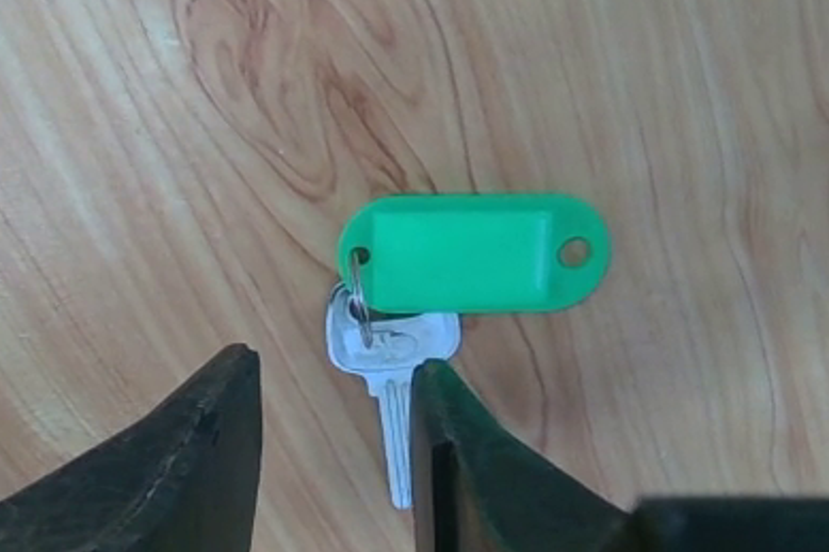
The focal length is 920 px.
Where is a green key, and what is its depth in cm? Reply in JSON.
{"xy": [448, 254], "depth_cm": 16.3}
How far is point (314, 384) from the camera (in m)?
0.18
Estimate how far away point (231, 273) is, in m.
0.17
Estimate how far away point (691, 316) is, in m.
0.17
